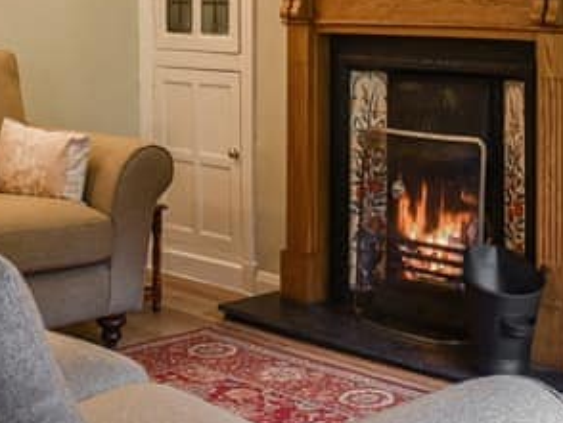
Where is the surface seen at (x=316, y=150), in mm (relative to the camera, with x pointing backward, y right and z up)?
(-4715, 140, 243)

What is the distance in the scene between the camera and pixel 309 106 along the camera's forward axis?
469cm

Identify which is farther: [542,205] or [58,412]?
[542,205]

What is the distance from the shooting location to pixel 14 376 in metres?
1.17

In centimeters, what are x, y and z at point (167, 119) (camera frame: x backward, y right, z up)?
(-552, -53, 43)

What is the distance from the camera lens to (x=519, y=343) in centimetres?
389

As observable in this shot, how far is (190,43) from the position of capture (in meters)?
5.35

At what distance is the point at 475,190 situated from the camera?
168 inches

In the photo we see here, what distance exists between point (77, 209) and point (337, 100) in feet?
3.75

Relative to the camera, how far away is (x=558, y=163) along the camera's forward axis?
390 centimetres

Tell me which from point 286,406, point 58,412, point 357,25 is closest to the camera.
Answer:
point 58,412

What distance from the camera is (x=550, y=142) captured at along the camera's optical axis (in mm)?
3907

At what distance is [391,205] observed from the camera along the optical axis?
15.1ft

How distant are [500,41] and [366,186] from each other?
2.79 feet

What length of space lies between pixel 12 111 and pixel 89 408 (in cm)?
273

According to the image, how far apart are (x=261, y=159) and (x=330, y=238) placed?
1.75ft

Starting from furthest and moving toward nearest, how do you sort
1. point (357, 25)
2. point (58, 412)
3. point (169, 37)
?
point (169, 37)
point (357, 25)
point (58, 412)

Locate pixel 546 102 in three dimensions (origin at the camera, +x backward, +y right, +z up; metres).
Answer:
(-3.90, 0.86, 0.36)

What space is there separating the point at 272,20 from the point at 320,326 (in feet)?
4.41

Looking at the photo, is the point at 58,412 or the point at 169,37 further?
the point at 169,37

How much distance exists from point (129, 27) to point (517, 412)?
14.0ft

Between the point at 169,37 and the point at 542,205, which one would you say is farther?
the point at 169,37

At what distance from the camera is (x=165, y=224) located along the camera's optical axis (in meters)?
5.59
